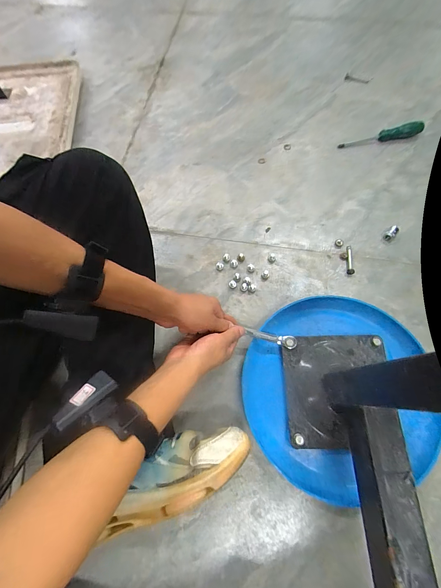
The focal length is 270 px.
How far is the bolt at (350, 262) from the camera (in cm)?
52.4
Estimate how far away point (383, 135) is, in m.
0.621
